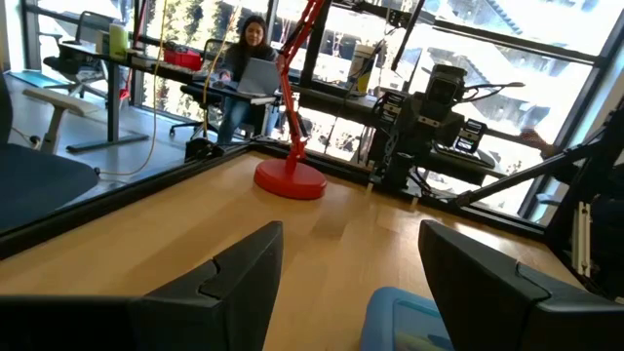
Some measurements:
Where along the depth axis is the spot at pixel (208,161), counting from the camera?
24.4 in
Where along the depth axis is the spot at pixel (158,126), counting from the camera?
141.4 in
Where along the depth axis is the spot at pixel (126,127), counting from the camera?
129.0 in
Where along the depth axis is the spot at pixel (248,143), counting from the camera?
30.7 in
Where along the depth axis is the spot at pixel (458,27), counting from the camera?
102.2 in
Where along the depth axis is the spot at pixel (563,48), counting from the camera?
98.2 in
